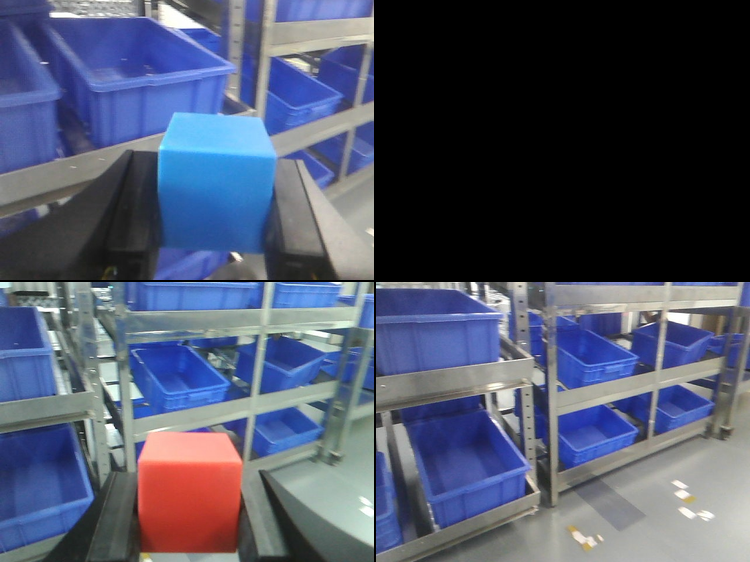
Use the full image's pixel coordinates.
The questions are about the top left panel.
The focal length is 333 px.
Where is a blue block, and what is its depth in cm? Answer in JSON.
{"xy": [215, 183], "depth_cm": 9.3}
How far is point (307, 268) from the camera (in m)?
0.072
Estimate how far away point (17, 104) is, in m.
0.549
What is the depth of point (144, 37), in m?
1.178
